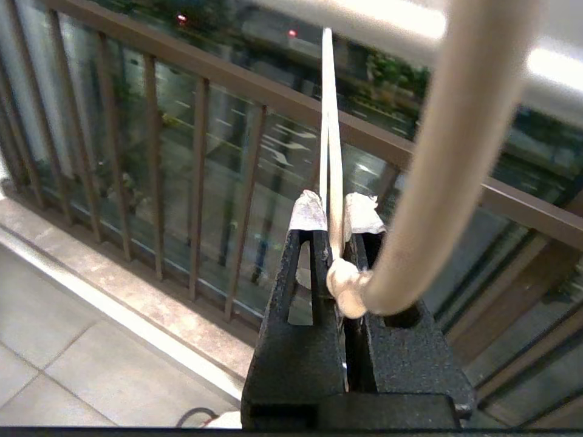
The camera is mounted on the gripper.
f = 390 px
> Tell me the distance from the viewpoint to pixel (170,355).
53.6 in
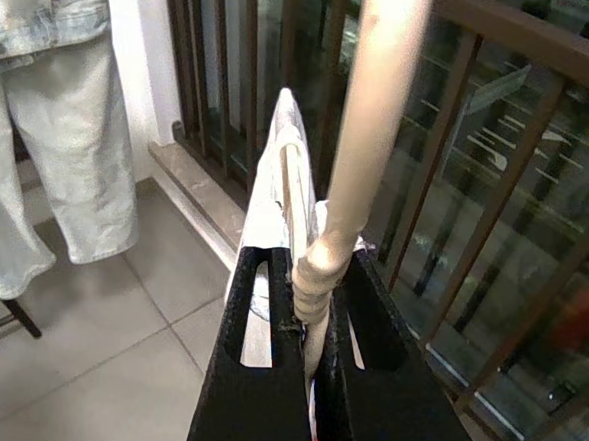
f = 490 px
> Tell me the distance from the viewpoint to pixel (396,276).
44.1 in
